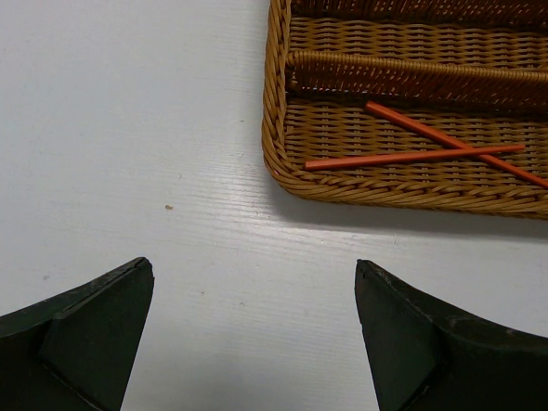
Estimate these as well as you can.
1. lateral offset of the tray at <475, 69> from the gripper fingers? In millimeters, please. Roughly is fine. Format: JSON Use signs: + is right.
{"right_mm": 161}
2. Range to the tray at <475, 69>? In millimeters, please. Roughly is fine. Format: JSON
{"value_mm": 269}
